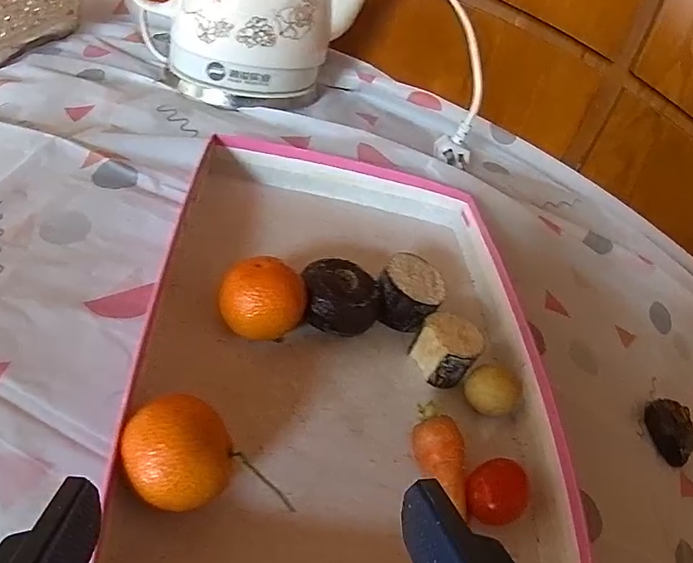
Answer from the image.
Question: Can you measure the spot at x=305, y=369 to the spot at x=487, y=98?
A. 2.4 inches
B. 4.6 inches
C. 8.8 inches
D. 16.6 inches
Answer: D

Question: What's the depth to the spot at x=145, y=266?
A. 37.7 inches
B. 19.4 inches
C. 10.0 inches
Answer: C

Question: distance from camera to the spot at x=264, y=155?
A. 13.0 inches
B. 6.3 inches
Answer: A

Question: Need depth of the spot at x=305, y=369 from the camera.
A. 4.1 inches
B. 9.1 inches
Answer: B

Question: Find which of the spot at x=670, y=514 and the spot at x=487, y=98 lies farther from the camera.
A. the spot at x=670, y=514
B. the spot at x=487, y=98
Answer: B

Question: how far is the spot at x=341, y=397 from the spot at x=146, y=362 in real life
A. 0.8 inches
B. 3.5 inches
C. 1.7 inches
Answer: B

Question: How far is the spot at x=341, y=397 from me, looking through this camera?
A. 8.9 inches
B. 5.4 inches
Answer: A

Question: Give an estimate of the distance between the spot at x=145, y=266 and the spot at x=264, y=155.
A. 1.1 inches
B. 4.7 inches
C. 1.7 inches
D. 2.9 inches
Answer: B

